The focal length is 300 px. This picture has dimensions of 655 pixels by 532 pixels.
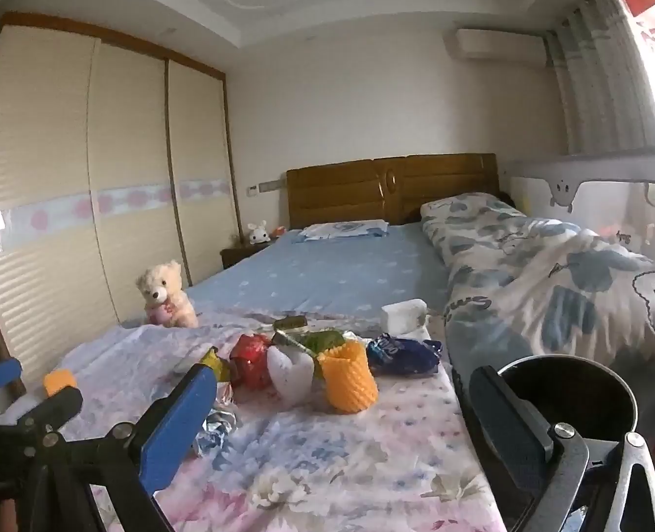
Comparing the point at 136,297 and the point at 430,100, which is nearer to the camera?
the point at 136,297

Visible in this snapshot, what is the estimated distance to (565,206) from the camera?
3.633ft

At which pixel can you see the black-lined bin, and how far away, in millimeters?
(575, 399), 278 millimeters

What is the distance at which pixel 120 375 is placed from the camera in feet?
1.52

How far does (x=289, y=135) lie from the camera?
253.4 cm

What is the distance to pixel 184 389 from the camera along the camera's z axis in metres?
0.09

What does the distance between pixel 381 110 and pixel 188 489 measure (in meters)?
2.62

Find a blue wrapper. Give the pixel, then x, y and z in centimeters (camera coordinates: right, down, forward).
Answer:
[401, 357], at (9.7, 12.0, 37.5)

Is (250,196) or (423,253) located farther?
(250,196)

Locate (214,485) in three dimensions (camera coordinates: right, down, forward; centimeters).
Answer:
(-11.8, 21.9, 22.9)

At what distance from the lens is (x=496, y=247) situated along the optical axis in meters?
1.03

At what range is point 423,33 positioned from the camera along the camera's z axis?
197.1 cm

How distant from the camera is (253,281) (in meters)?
1.31

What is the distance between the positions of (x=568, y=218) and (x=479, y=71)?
5.448 ft

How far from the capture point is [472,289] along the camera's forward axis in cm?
58.5

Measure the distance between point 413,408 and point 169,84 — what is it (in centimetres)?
259.8

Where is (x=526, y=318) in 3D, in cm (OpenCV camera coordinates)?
(33.5, 8.6, 42.4)

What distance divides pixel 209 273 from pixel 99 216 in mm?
1164

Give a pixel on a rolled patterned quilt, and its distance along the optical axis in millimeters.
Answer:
(555, 276), 498 millimeters

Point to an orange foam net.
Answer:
(350,379)

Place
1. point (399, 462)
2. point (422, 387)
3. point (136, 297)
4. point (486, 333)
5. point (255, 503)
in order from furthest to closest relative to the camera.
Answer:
point (136, 297), point (486, 333), point (422, 387), point (399, 462), point (255, 503)
